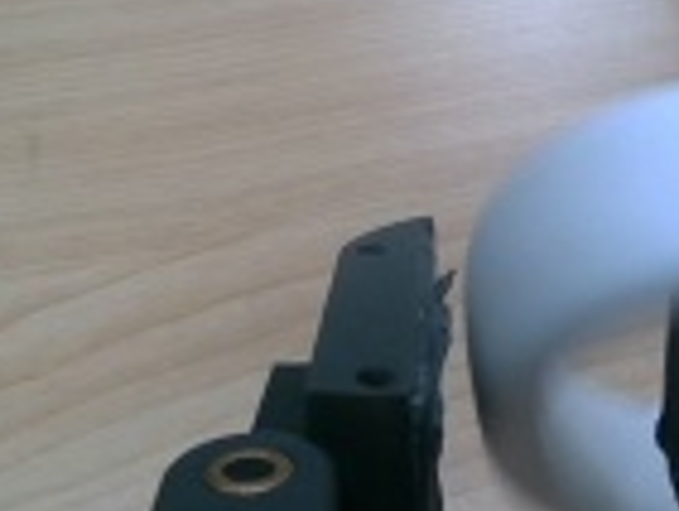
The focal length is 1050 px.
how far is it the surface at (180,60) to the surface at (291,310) 3.0 in
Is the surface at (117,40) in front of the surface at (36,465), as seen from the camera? no
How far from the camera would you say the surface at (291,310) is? 7.6 in
